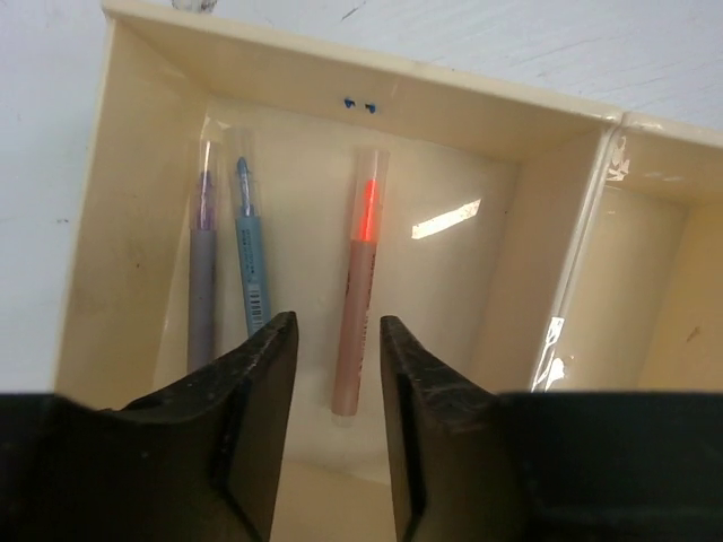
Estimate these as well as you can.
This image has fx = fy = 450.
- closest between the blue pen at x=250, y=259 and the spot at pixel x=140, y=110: spot at pixel x=140, y=110
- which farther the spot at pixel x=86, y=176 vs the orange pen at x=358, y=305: orange pen at x=358, y=305
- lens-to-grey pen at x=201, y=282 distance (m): 0.193
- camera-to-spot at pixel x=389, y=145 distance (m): 0.190
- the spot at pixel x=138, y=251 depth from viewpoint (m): 0.168
